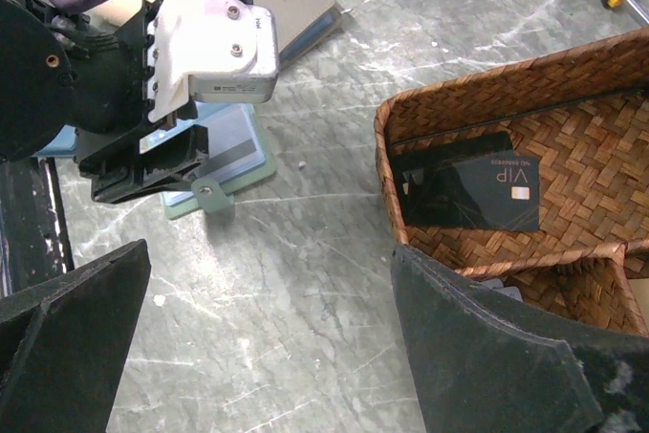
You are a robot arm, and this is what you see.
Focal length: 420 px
Would moving the gripper 300 millimetres in its pointing direction leave it still before the woven basket at (x=583, y=103)? -> No
can u tell if the woven basket at (x=583, y=103) is left or right of gripper -> Right
